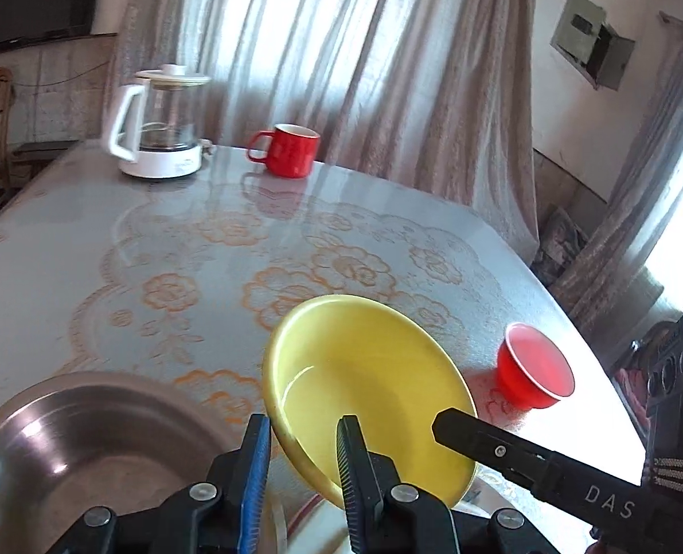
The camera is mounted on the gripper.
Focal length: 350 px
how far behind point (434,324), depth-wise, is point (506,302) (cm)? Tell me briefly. Roughly 13cm farther from the camera.
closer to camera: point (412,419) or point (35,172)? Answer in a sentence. I'd say point (412,419).
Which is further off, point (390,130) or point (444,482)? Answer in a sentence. Point (390,130) is the more distant one.
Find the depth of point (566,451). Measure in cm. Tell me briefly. About 30cm.
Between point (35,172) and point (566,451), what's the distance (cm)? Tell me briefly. Approximately 212cm.
